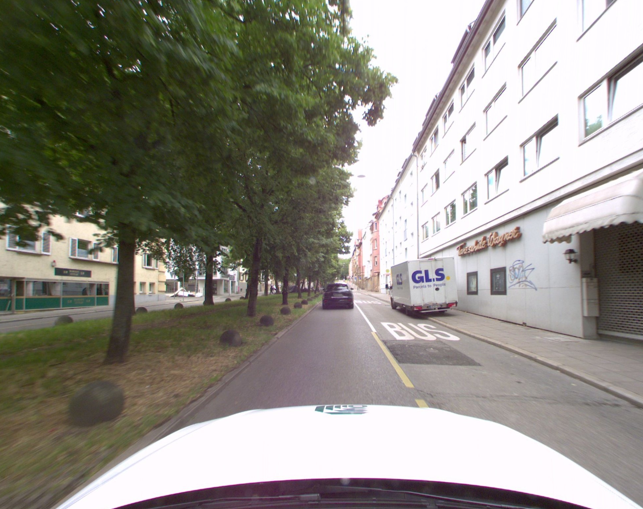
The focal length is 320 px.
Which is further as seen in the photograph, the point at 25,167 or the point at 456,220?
the point at 456,220

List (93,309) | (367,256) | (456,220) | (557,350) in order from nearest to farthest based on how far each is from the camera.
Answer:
(557,350) → (456,220) → (93,309) → (367,256)

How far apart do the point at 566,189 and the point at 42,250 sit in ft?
88.4

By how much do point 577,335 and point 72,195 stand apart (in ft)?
36.6

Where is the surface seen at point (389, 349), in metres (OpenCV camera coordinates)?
(1.71, 2.32, 7.67)

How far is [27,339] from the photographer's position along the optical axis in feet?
23.6

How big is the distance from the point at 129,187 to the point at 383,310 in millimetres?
17265

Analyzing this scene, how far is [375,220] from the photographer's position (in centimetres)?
5959

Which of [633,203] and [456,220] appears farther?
[456,220]

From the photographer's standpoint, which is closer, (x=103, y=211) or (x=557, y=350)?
(x=103, y=211)

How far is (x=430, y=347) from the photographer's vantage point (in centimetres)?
780

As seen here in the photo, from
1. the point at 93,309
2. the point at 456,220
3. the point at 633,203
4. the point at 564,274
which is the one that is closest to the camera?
the point at 633,203

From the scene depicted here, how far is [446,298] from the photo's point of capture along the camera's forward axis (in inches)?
573

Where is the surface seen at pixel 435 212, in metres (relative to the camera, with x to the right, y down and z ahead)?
(7.71, -2.76, 21.55)

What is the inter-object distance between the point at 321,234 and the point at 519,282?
46.0ft

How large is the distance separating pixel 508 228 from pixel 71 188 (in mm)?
12948

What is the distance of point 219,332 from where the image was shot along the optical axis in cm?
897

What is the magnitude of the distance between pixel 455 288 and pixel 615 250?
7173mm

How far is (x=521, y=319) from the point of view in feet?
35.8

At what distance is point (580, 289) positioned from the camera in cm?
823

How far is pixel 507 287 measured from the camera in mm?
11926

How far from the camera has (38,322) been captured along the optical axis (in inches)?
629

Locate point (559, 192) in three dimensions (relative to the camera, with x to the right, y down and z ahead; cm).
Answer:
(683, -172, 901)
